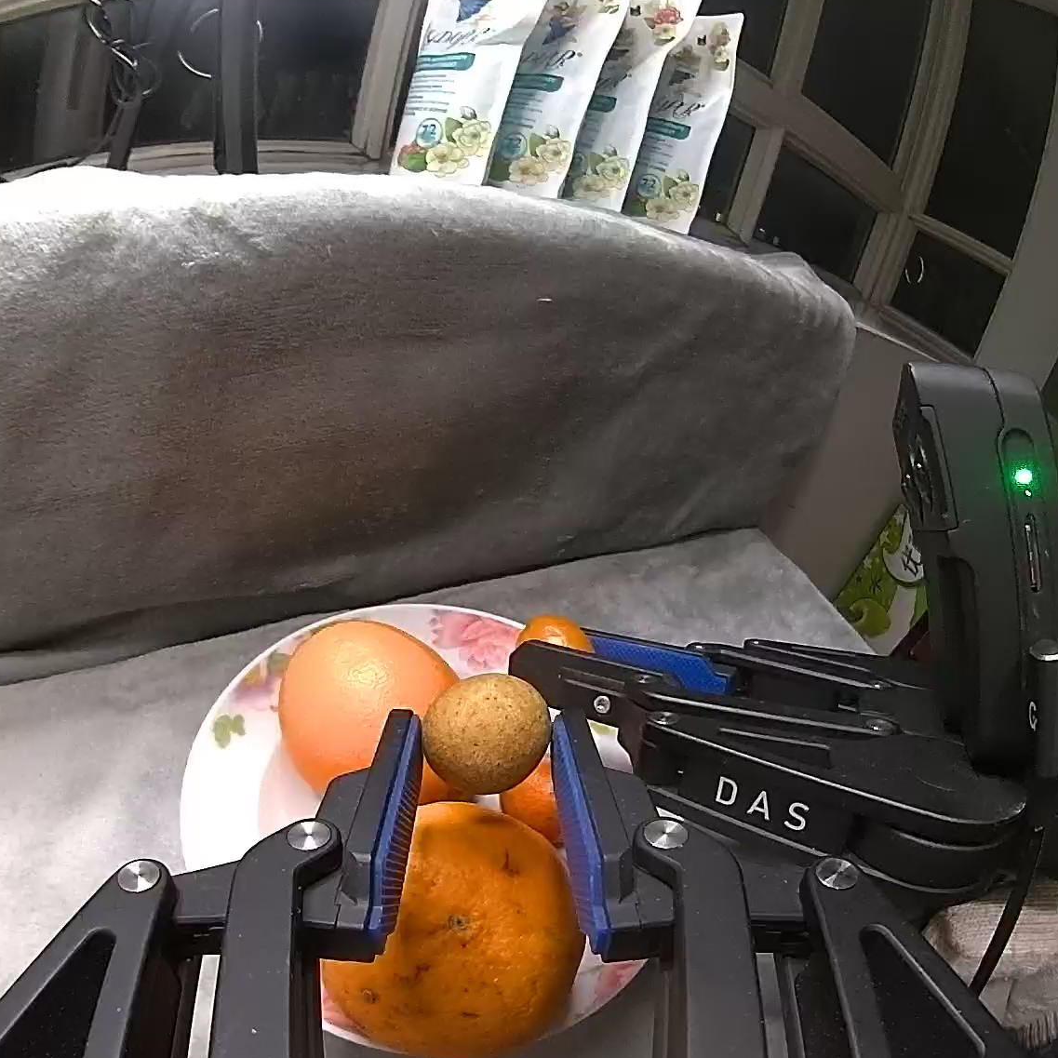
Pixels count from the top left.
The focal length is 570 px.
The width across the small brown fruit at [485, 727] works out to 26 mm.
Depth-wise, of the floral plate and the grey blanket-covered backrest, the nearer is the grey blanket-covered backrest.
Weighing the small brown fruit at [485, 727] against the big orange at [350, 673] for camera distance, the nearer is the small brown fruit.
